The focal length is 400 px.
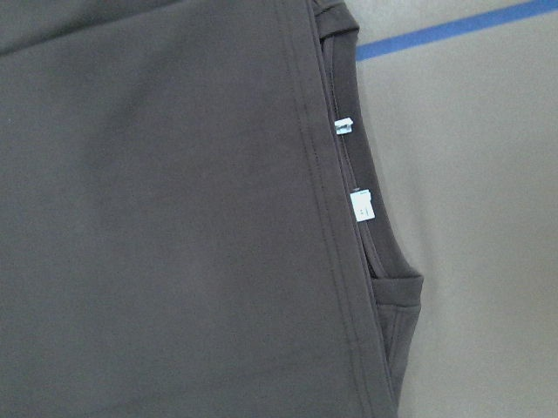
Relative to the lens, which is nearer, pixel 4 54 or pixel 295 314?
pixel 295 314

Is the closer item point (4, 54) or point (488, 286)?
point (488, 286)

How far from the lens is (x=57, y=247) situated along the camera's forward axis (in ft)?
0.947

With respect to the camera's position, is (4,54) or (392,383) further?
(4,54)

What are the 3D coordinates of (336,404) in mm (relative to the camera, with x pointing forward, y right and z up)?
(258, 36, -126)

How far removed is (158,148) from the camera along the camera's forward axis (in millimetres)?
275

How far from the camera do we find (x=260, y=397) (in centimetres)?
26.6

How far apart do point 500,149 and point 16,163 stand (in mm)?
326

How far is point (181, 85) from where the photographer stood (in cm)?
27.0

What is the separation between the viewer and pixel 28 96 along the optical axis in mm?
282

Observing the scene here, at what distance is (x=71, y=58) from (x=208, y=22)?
0.324ft

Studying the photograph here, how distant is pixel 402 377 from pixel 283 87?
0.660ft

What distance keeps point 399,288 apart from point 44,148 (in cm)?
25.9

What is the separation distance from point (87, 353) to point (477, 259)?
0.892 ft

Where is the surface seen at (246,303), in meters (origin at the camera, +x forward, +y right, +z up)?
(0.266, -0.022, -0.063)

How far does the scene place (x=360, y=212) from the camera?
0.842 feet

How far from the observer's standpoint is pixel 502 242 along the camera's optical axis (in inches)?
9.82

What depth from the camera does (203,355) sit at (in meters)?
0.272

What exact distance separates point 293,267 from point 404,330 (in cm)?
8.0

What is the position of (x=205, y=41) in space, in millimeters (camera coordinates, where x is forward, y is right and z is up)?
(266, -49, 110)

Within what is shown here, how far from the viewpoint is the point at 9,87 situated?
0.933 feet
